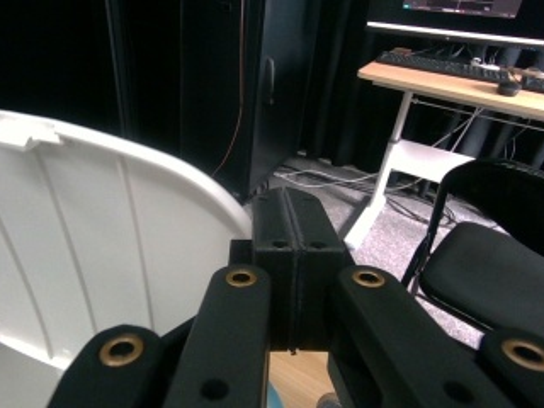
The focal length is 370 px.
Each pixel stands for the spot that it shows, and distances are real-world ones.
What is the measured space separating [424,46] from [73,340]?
1.713 metres

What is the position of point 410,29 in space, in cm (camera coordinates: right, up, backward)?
(52.0, 65.8, -142.9)

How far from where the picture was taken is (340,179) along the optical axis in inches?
84.24

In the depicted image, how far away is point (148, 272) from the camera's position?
0.141m

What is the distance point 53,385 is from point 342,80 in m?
1.968

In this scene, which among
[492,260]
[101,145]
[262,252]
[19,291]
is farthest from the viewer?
[492,260]

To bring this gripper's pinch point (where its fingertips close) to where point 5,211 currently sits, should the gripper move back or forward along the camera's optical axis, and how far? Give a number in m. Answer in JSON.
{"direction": "forward", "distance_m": 0.026}

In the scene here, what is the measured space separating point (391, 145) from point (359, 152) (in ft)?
1.533

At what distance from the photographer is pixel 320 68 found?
1.973 m

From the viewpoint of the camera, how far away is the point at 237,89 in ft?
4.702

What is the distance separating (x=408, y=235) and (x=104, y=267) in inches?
70.00

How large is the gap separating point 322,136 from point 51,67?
1427 millimetres

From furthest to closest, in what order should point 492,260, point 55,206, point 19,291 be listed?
point 492,260
point 19,291
point 55,206

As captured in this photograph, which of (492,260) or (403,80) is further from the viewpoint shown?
(403,80)

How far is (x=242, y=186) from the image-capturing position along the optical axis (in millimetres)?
1693

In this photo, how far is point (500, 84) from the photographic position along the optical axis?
1.165m

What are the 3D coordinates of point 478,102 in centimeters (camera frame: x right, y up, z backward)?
(60.3, 29.7, -112.4)

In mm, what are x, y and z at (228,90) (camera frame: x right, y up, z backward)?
(-173, 447, -1450)

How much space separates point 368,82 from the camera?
1919mm

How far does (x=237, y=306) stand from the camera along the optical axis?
0.064 meters

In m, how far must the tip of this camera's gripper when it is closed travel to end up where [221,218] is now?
0.017

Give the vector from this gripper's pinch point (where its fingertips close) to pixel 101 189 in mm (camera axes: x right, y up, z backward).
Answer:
(-58, 13, -7)

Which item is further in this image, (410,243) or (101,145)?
(410,243)

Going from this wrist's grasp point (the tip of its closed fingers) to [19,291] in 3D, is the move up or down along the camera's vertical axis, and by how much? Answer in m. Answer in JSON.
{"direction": "down", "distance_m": 0.035}

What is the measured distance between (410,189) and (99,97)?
5.371ft

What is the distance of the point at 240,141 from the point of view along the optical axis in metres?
1.575

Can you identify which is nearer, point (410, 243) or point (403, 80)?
point (403, 80)
